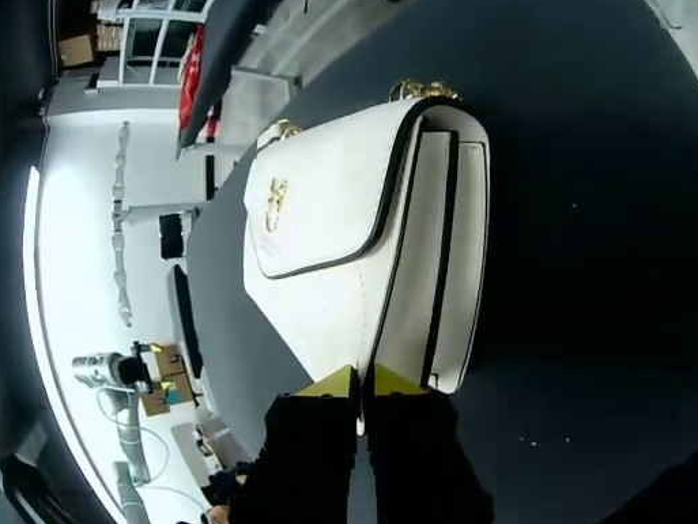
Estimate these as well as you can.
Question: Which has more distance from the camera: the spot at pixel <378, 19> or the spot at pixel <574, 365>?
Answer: spot at pixel <378, 19>

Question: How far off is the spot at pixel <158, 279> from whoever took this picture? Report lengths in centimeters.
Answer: 264.0

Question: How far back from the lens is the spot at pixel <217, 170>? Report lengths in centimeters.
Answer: 325.5

